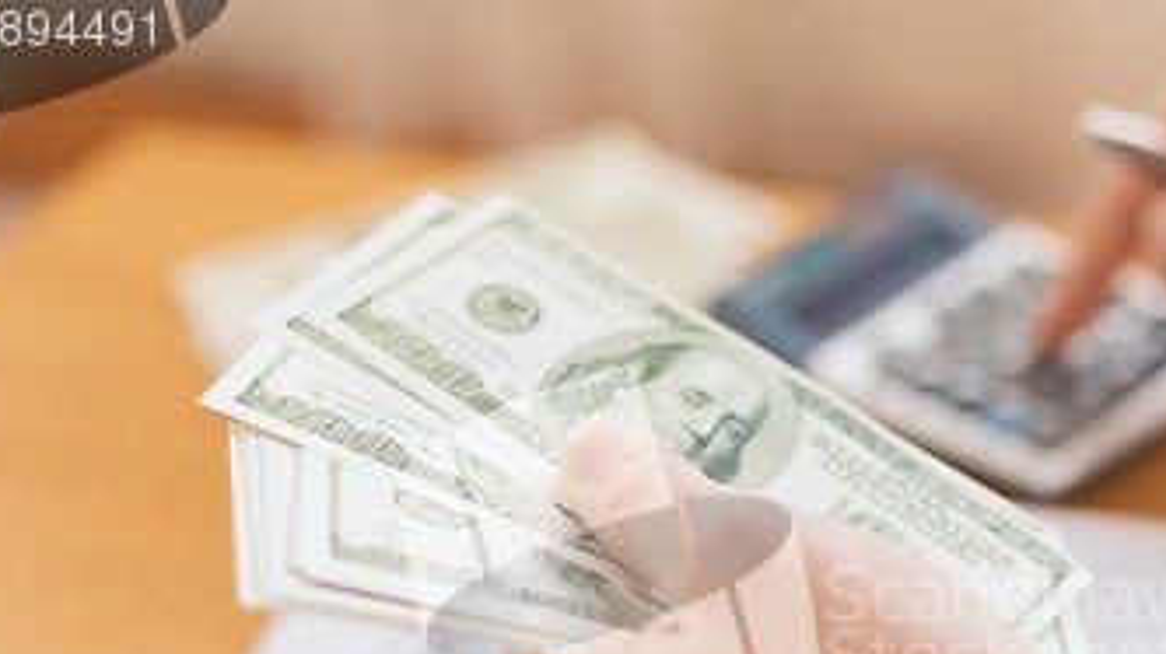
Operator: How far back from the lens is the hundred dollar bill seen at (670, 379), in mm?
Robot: Approximately 624 millimeters
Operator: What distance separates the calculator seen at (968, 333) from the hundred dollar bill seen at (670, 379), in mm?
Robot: Approximately 198 millimeters
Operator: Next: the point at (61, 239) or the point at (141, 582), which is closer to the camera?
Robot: The point at (141, 582)
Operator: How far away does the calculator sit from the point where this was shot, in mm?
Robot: Approximately 809 millimeters
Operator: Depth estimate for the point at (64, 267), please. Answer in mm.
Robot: Approximately 894 millimeters
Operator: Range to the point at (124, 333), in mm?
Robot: Approximately 857 millimeters
